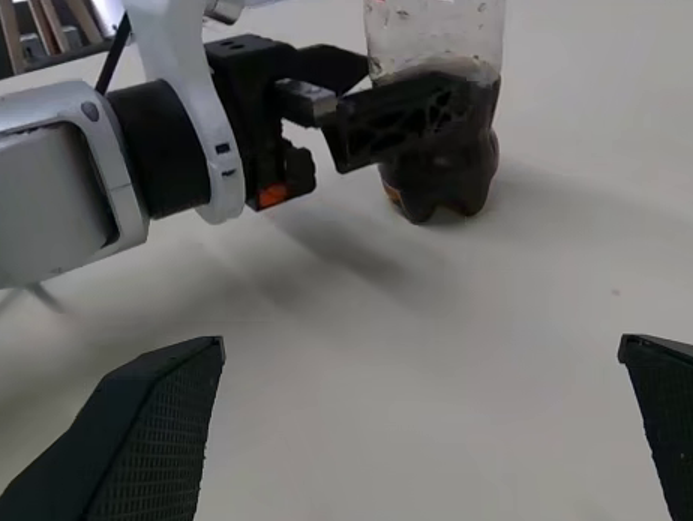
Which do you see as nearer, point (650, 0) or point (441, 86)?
point (441, 86)

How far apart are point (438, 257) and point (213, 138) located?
0.12 m

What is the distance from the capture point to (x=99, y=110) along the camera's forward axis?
0.659ft

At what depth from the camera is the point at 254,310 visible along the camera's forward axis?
0.26 metres

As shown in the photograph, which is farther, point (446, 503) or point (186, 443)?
point (446, 503)

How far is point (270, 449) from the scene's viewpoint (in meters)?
0.20

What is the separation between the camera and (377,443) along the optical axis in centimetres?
19.2

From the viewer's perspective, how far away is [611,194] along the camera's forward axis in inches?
11.76

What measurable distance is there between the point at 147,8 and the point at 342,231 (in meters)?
0.14

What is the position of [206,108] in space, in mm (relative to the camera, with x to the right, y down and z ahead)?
(-49, -53, 213)

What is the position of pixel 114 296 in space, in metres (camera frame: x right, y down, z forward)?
(-0.109, 0.017, 0.281)

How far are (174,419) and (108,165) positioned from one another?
0.15m

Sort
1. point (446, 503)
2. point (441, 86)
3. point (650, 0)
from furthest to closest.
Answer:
1. point (650, 0)
2. point (441, 86)
3. point (446, 503)

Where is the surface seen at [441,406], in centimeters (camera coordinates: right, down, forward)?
(3.3, 5.1, 20.3)

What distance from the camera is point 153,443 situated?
0.07 meters

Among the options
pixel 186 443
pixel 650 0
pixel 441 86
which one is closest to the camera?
pixel 186 443

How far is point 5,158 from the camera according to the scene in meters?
0.19

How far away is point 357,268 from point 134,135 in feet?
0.37

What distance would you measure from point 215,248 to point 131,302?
51mm

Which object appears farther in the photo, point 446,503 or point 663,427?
point 446,503

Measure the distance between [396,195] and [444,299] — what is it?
7.1cm

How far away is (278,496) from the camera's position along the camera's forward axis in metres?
0.18

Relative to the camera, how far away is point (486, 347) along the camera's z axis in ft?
0.73
